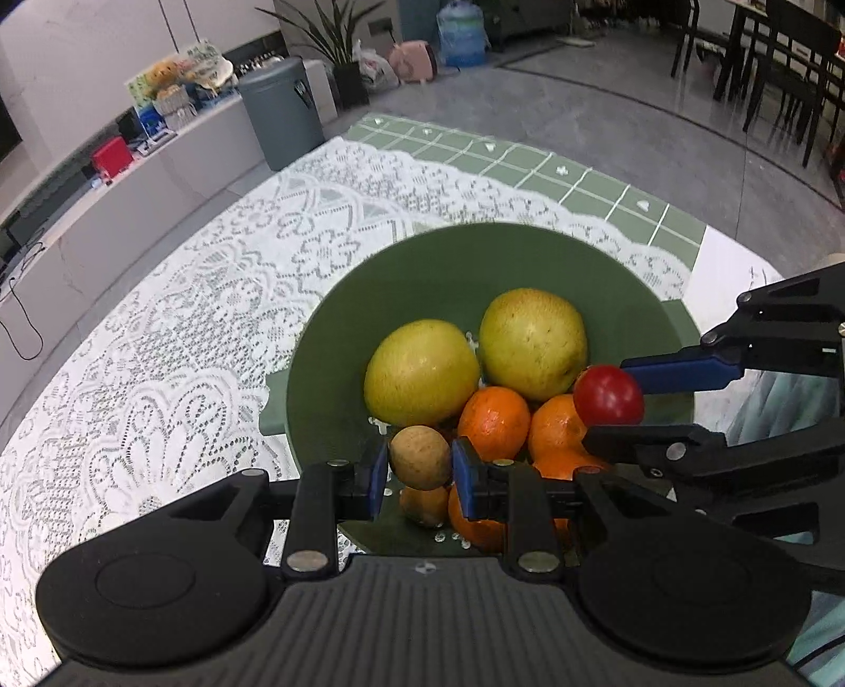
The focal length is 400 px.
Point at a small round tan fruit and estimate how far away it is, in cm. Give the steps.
Position in the image: (421, 456)
Edges: (418, 425), (422, 489)
Span in pixels = sqrt((422 - 418)^2 + (489 - 425)^2) = 64 px
Physical span: about 2.6 cm
Distance = focal length * physical span / span in pixels = 400 * 2.6 / 64 = 16.2 cm
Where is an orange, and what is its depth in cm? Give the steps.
Position in the image: (494, 420)
Edges: (465, 406), (524, 441)
Span in pixels = sqrt((524 - 465)^2 + (441 - 406)^2) = 69 px
Physical span: about 3.8 cm
Distance = focal length * physical span / span in pixels = 400 * 3.8 / 69 = 22.0 cm
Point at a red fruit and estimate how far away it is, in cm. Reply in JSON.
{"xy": [606, 395], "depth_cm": 14.6}
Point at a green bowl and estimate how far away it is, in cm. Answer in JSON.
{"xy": [447, 272], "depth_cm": 24.1}
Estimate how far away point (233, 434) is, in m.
0.262
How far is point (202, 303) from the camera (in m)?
0.347
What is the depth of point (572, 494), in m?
0.092
